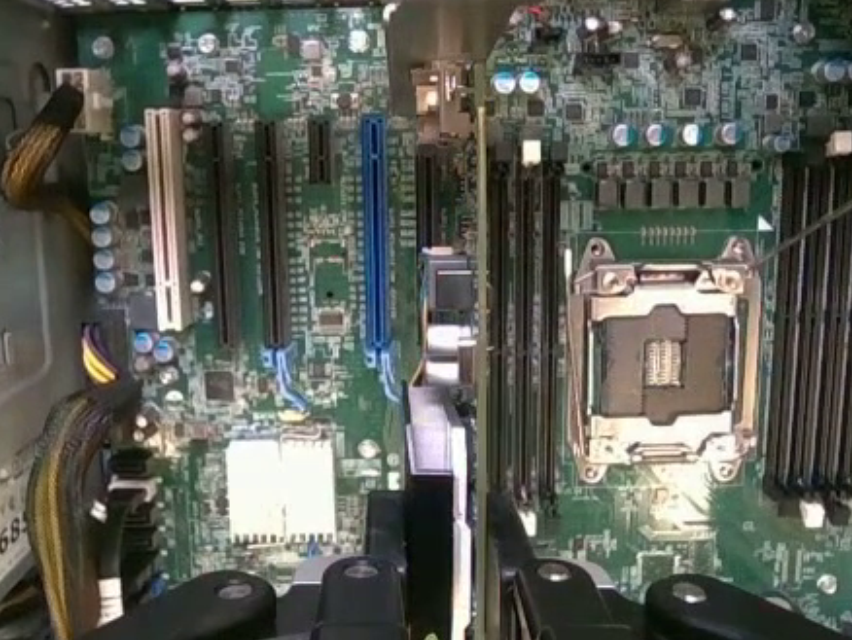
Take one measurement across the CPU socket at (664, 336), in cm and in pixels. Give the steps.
True size ≈ 8.2 cm
Endpoints: (664, 263), (664, 462)
Apparent size = 462 - 263 = 199 px
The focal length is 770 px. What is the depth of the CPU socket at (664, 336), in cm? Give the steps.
Depth = focal length × true size / apparent size = 770 × 8.2 / 199 = 31.7 cm
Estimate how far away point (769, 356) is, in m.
0.311
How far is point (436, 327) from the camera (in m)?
0.169
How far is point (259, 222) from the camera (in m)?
0.304
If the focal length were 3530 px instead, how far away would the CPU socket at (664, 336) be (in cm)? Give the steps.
Depth = focal length × true size / apparent size = 3530 × 8.2 / 199 = 145.5 cm
